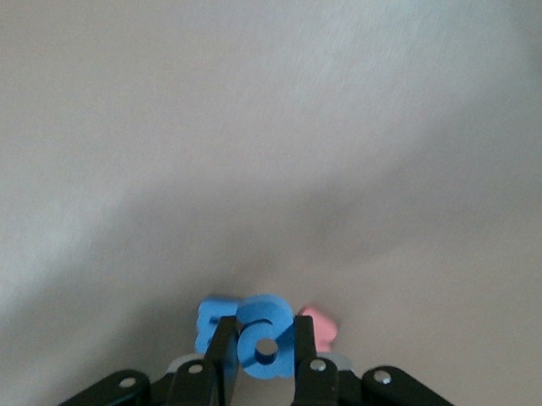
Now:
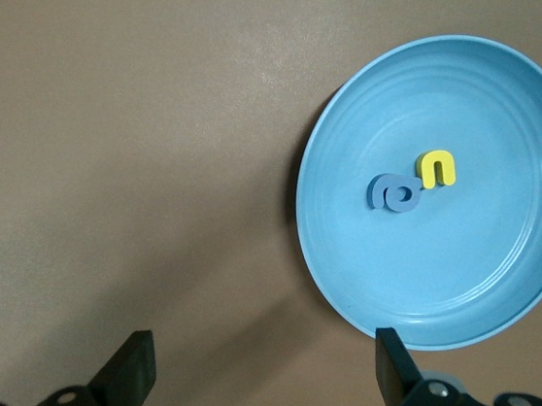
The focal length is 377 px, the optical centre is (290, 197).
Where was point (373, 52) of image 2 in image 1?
out of view
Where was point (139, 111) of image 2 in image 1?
out of view
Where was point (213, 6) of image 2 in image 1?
out of view
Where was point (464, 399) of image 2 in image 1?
on the gripper
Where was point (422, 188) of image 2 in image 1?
out of view
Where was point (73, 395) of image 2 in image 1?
on the gripper
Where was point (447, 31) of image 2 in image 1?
out of view
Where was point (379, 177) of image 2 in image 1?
out of view
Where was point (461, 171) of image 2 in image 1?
out of view
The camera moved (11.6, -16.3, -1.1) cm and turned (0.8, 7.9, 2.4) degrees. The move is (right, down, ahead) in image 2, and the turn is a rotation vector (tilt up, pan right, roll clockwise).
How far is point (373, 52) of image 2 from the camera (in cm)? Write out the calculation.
Match in image 1: out of view, so can't triangulate
Depth ~ 23.9 cm
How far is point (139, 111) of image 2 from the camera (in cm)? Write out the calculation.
Match in image 1: out of view, so can't triangulate
Depth ~ 21.9 cm
